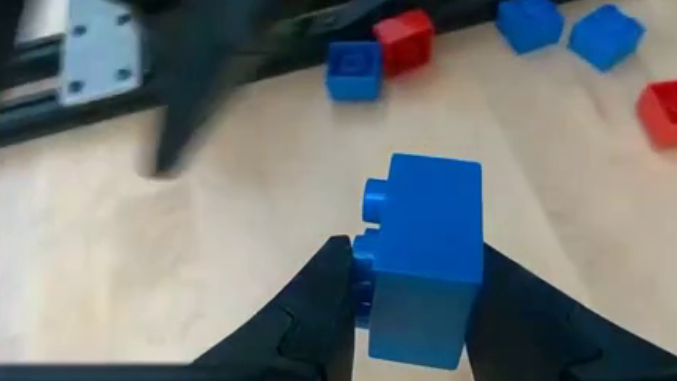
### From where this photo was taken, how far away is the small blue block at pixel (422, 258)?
Approx. 3.4 inches.

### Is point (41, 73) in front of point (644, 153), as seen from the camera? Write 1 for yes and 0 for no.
0

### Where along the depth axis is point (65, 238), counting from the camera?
Approx. 11.6 inches.

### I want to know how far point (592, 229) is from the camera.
Approx. 10.2 inches.

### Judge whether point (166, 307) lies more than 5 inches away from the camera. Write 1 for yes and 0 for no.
1

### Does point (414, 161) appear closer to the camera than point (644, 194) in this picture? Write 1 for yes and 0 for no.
1

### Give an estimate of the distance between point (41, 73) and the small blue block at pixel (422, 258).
Approx. 13.6 inches.

